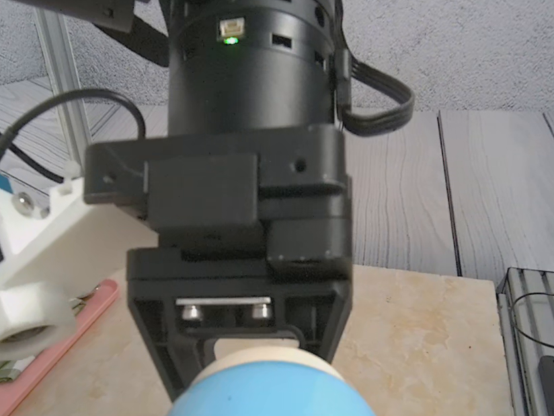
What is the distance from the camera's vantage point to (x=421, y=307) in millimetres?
586

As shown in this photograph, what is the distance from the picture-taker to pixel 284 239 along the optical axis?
0.10m

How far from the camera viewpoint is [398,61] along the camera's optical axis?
641 millimetres

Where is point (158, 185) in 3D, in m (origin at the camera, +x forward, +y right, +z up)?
(0.104, -0.027, 0.004)

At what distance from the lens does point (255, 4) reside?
137mm

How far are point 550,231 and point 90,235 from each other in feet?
2.15

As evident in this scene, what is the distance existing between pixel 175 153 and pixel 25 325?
0.08m

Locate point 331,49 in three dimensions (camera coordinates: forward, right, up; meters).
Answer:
(0.152, 0.017, 0.044)

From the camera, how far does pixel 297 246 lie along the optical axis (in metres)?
0.10

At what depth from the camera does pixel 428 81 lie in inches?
25.13

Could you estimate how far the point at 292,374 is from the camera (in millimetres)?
87

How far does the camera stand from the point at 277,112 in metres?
0.13

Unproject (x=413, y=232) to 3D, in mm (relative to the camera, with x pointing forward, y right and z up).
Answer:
(683, 203, -40)

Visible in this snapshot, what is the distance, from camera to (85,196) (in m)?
0.11

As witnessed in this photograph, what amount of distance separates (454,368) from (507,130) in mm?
308

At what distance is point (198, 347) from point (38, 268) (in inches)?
2.19

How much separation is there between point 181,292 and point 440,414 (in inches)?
15.37

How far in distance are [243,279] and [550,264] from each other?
2.171 ft
